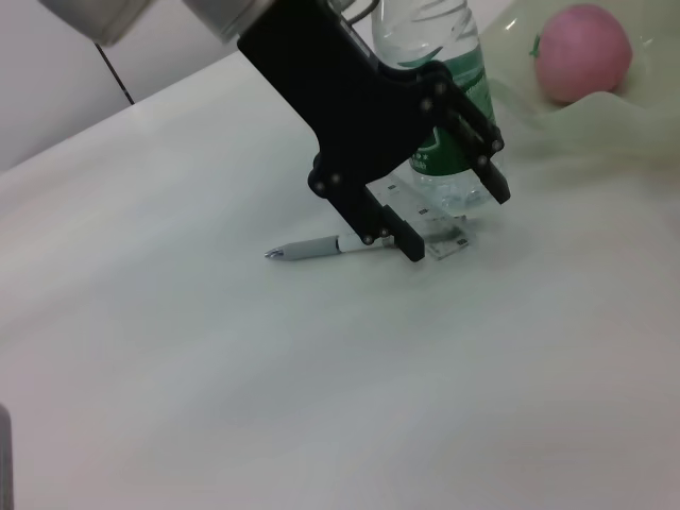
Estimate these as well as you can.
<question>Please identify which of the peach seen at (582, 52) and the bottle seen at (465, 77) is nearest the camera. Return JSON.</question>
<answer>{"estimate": "bottle"}</answer>
